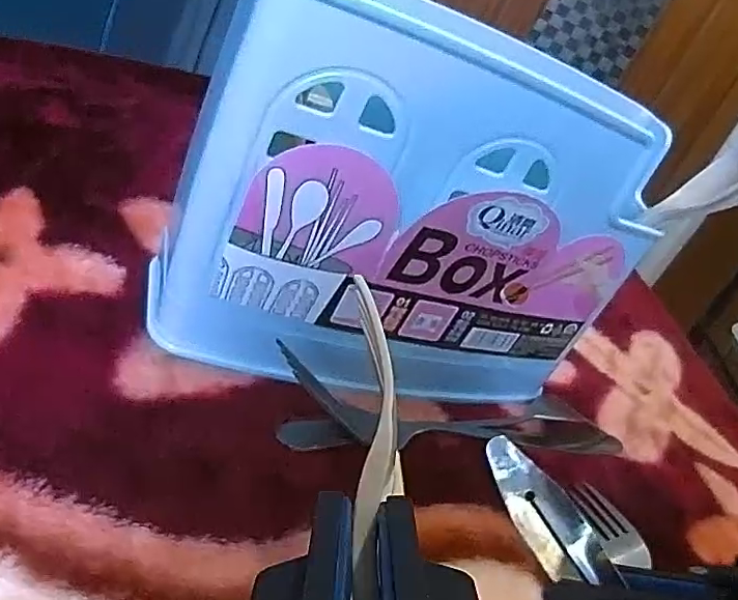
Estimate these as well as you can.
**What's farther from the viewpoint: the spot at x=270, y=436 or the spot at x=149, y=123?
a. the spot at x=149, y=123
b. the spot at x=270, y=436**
a

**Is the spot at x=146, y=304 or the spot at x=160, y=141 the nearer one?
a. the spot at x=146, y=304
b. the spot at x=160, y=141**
a

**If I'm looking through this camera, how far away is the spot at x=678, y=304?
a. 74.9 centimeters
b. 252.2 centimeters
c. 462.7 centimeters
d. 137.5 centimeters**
d

